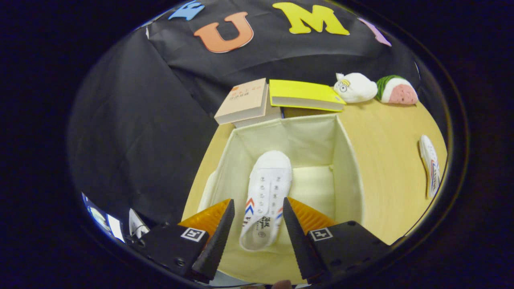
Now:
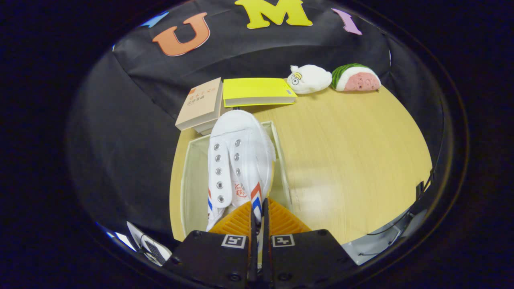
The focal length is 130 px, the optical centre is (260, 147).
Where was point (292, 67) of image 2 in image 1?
[337, 75]
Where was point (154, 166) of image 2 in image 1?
[180, 160]
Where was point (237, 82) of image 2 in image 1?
[283, 84]
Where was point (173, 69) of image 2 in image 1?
[215, 65]
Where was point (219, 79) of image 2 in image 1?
[264, 79]
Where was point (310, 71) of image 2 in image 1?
[357, 79]
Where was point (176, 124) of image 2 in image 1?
[216, 116]
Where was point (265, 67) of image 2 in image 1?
[311, 73]
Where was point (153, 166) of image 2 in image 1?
[179, 161]
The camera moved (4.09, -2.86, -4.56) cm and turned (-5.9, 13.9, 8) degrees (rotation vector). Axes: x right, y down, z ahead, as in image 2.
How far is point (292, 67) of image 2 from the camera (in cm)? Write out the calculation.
Same point in image 1: (337, 75)
Lens distortion: too large to triangulate
Estimated depth ≈ 46.6 cm
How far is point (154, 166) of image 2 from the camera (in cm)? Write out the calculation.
Same point in image 1: (180, 160)
Lens distortion: too large to triangulate
Estimated depth ≈ 63.0 cm
